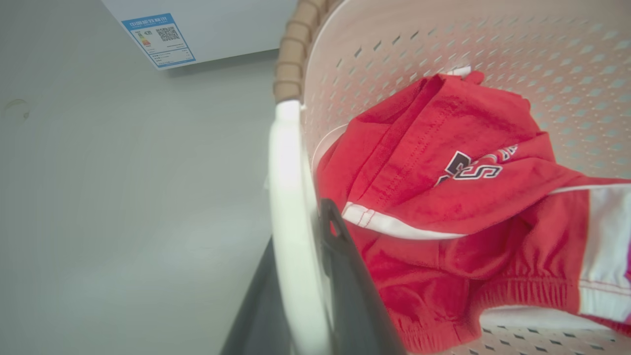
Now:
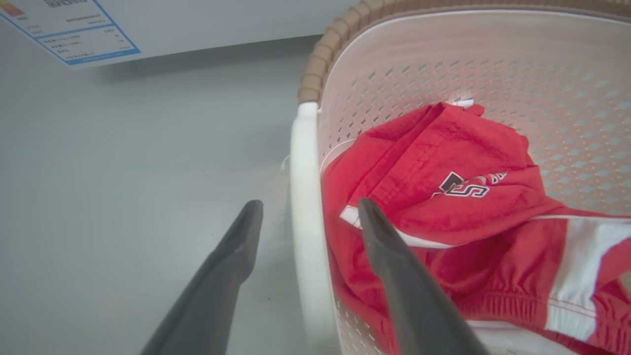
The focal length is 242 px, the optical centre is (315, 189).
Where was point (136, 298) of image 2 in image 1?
[165, 217]
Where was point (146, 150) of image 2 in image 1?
[155, 121]
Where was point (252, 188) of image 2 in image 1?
[232, 134]
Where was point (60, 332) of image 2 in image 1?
[115, 250]
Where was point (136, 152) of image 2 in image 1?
[148, 123]
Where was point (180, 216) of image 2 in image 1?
[187, 160]
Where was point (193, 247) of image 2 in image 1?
[199, 177]
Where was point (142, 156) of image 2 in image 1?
[153, 125]
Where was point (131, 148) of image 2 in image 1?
[145, 121]
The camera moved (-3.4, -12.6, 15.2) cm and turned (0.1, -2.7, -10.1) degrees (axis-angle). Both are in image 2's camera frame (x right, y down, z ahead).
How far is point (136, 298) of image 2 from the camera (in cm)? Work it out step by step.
In image 1: (165, 217)
Lens distortion: too large to triangulate
Estimated depth ≈ 27.8 cm
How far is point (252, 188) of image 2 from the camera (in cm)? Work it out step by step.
In image 1: (232, 134)
Lens distortion: small
Corrected for the turn = (232, 134) rotated by (-0.1, 2.7, 10.1) degrees = (255, 123)
Disparity in y = 123 − 188 = -65 px
Pixels from centre = 123 − 189 = -66 px
Depth = (focal length × move down − pixels from centre × move ahead) ÷ disparity = (242 × (-12.6) − (-66) × 15.2) ÷ (-65) = (-3049.2 − (-1003.2)) ÷ (-65) = -2046 ÷ (-65) = 31.5 cm
